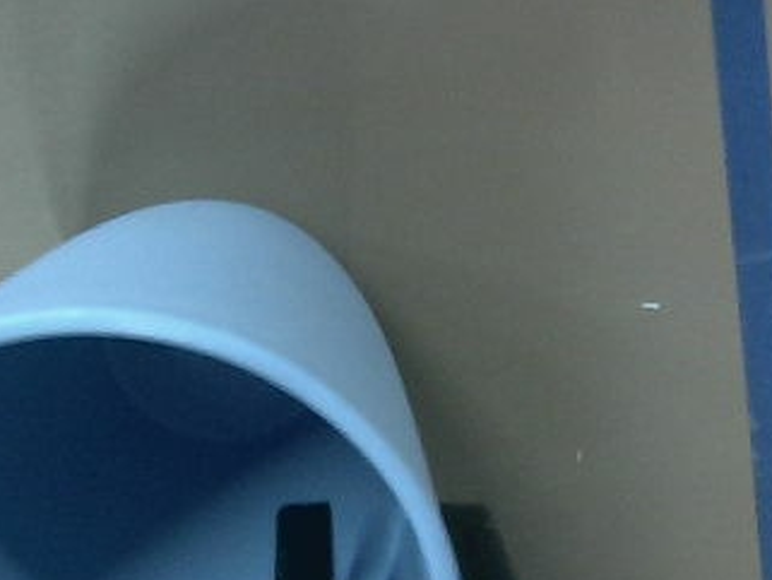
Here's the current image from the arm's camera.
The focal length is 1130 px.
- gripper lateral delta to the cup (m): left 0.06
- remaining TCP advance to the cup (m): 0.04
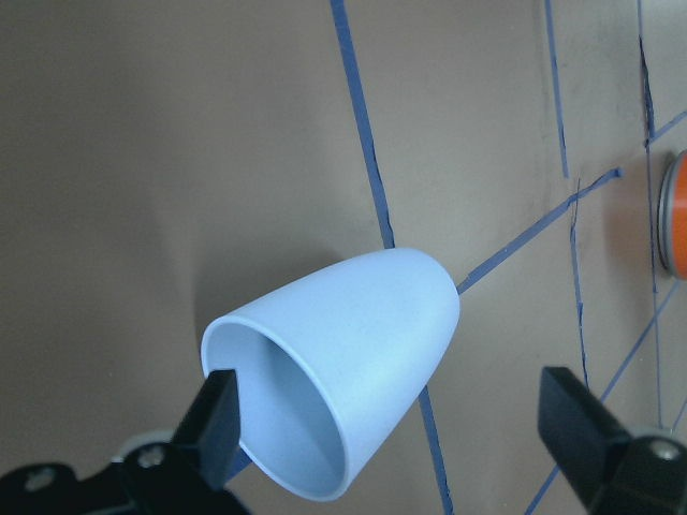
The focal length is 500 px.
- gripper lateral delta to the cup seen at (333, 354) (m): left 0.02
- remaining TCP advance to the cup seen at (333, 354) (m): 0.01
